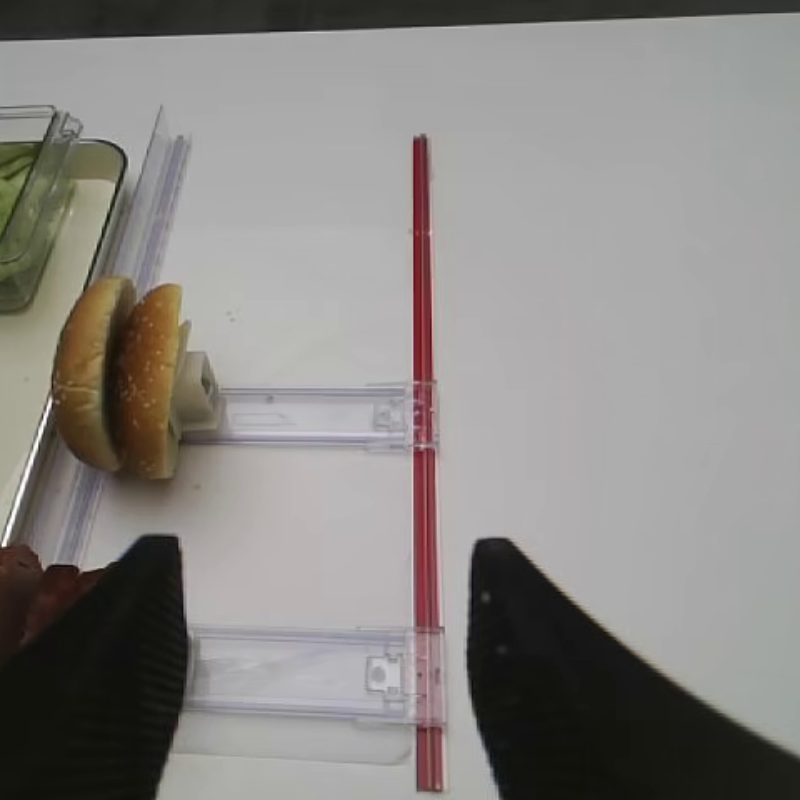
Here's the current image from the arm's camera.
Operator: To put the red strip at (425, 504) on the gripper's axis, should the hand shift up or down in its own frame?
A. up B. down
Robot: B.
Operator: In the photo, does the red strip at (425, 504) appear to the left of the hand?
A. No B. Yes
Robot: A.
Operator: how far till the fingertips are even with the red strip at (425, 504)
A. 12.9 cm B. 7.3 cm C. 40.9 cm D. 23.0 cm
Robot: D.
